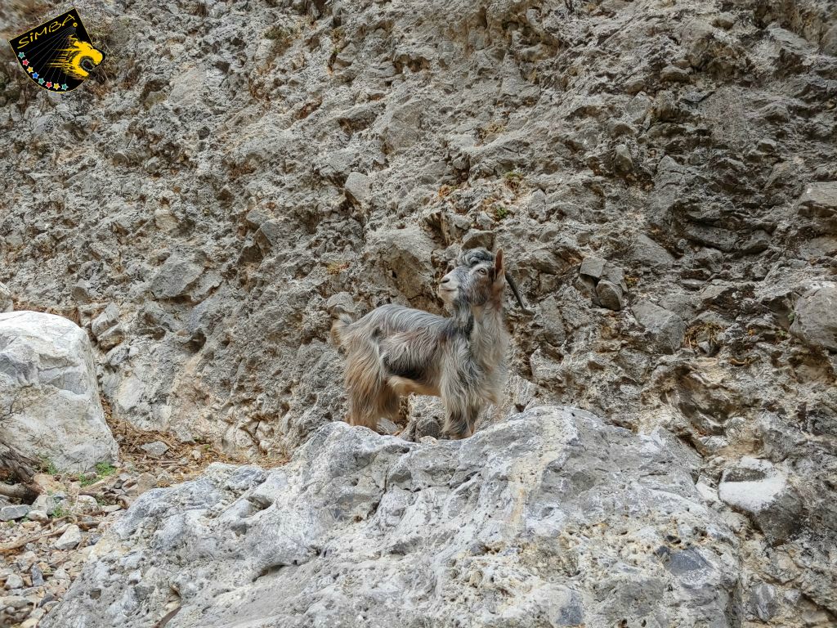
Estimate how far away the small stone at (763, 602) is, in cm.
231.4
